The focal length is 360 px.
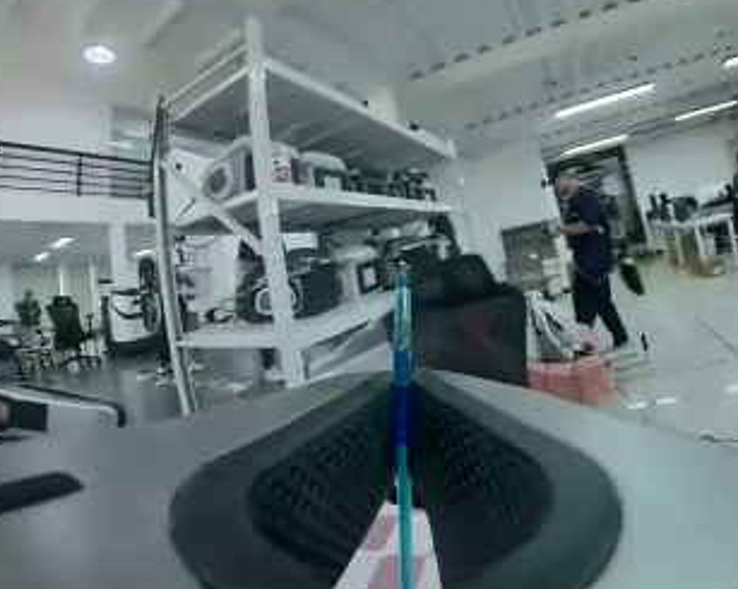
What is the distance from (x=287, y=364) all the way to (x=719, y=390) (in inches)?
91.82

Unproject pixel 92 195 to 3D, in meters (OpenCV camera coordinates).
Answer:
(-5.024, -1.474, 5.609)

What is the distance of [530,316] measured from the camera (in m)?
1.654

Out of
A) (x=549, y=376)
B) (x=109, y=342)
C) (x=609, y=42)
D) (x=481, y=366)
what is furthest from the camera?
(x=109, y=342)

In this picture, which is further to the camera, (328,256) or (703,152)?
(703,152)

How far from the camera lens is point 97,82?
4.997m

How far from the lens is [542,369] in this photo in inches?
59.22

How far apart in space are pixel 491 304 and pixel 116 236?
22.711ft

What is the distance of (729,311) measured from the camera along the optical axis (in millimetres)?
2443

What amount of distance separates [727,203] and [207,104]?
5.847 m

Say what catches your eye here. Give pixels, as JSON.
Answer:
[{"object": "thin blue star stick", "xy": [405, 306]}]

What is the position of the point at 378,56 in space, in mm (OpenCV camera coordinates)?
(52, -2074, 2724)

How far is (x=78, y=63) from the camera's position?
171.51 inches

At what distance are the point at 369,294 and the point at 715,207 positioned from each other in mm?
5040

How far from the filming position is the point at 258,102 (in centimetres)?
96.5

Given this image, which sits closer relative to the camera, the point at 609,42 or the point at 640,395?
the point at 640,395

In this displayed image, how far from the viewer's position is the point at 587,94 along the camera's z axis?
3794mm

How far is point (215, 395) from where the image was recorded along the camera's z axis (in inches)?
135.07
